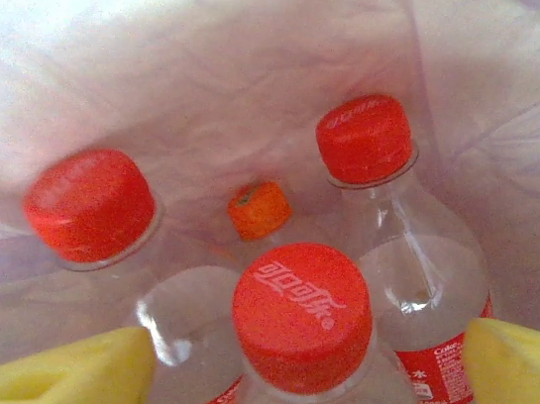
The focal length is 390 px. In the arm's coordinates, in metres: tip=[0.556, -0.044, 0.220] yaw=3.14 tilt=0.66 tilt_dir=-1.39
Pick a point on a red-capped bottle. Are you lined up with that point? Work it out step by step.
Red-capped bottle: pixel (418, 254)
Spot straight below the gripper: (308, 341)
Offset right in the image ≈ 0.034 m
Offset up in the image ≈ 0.022 m
Image right, in the arm's axes = (cos(yaw), sin(yaw)) = (cos(3.14), sin(3.14)) = (-1.000, 0.002)
Image up, in the arm's axes = (-sin(yaw), cos(yaw)) = (-0.002, -1.000)
Move = offset right × image right + offset up × image up = 0.034 × (-1.000, 0.002) + 0.022 × (-0.002, -1.000) = (-0.034, -0.022) m
New position = tip + move = (0.556, -0.044) + (-0.034, -0.022) = (0.522, -0.066) m
Length of the move = √((-0.034)² + (-0.022)²) = 0.040 m
Lined up (within 0.02 m)? 0.040 ≥ 0.02, so no
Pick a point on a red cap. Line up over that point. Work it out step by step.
Red cap: pixel (301, 309)
Spot straight below the gripper: (308, 341)
Offset right in the image ≈ 0.001 m
Offset up in the image ≈ 0.009 m
Image right, in the arm's axes = (cos(yaw), sin(yaw)) = (cos(3.14), sin(3.14)) = (-1.000, 0.002)
Image up, in the arm's axes = (-sin(yaw), cos(yaw)) = (-0.002, -1.000)
Move = offset right × image right + offset up × image up = 0.001 × (-1.000, 0.002) + 0.009 × (-0.002, -1.000) = (-0.001, -0.009) m
New position = tip + move = (0.556, -0.044) + (-0.001, -0.009) = (0.555, -0.053) m
Length of the move = √((-0.001)² + (-0.009)²) = 0.009 m
Lined up already (within 0.02 m)? 0.009 < 0.02, so yes
